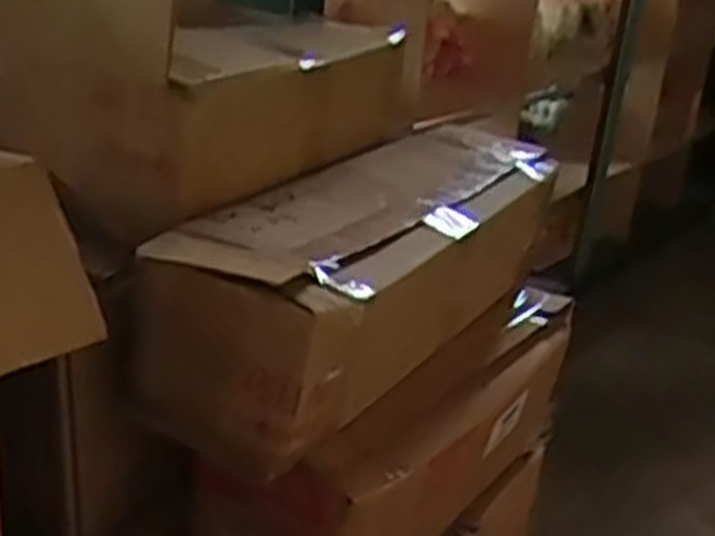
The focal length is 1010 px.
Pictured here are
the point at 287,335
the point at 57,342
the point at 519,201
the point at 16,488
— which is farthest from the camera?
the point at 519,201

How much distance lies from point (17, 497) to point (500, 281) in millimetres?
557

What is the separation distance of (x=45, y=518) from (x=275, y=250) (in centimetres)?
30.9

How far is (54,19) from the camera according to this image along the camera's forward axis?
887mm

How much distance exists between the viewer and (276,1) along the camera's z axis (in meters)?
1.551

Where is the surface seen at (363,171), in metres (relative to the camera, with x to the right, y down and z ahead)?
(0.006, -0.102, 1.071)

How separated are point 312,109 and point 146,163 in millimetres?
225

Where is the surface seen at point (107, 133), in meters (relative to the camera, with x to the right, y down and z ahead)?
(-0.223, -0.120, 0.894)

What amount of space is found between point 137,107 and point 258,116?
143 mm

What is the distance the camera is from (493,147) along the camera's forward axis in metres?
1.263

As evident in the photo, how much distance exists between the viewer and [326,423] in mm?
807

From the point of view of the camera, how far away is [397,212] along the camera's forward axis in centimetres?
96.6

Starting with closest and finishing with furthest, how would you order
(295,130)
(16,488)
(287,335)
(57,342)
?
(57,342) < (287,335) < (16,488) < (295,130)

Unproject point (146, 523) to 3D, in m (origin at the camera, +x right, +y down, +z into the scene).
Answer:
(-0.184, 0.223, 0.878)

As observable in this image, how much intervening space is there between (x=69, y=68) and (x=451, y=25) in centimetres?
191.2

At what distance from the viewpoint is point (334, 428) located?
2.659ft

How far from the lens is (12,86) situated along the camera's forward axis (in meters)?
0.938

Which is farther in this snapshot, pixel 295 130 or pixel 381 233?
pixel 295 130

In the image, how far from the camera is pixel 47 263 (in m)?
0.692

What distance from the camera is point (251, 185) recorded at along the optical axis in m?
0.979

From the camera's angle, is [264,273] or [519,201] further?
[519,201]

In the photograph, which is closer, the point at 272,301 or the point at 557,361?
the point at 272,301

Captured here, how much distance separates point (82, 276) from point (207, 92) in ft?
0.798
